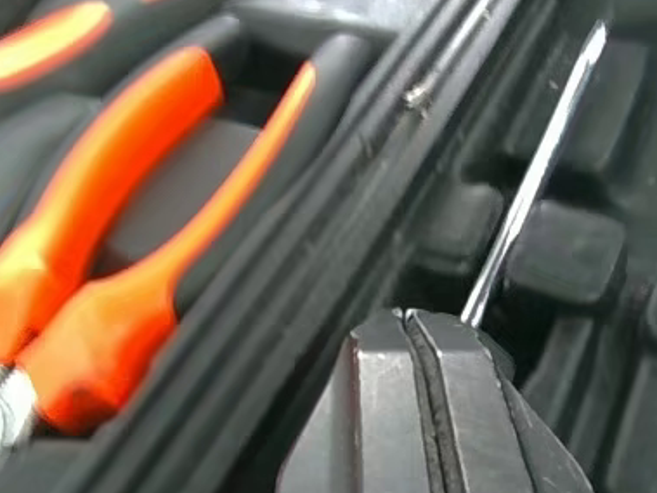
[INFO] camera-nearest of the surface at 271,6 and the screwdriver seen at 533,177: the screwdriver seen at 533,177
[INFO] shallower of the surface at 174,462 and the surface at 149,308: the surface at 174,462
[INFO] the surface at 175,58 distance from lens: 160 millimeters
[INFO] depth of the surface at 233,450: 92 millimeters
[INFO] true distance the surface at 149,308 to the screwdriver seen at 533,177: 73 millimeters
